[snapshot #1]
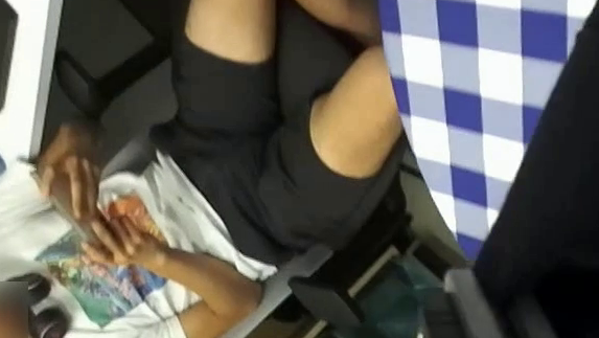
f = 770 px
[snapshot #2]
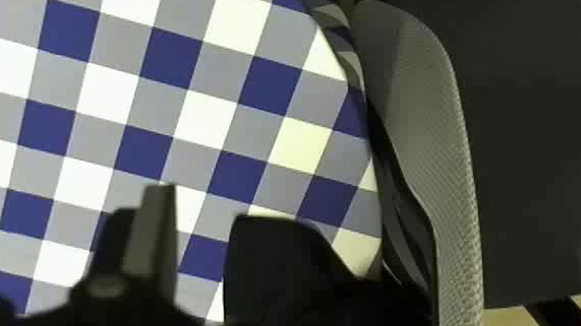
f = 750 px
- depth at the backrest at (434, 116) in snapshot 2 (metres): 0.6
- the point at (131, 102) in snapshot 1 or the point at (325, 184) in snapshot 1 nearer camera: point at (325, 184) in snapshot 1
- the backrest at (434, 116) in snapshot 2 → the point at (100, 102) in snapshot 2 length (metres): 0.3
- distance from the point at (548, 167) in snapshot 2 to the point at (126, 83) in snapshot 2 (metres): 0.6
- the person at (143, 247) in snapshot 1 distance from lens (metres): 1.3
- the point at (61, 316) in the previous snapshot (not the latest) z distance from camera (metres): 1.5
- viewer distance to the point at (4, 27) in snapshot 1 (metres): 1.3
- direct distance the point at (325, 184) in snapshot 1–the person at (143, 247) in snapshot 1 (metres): 0.3
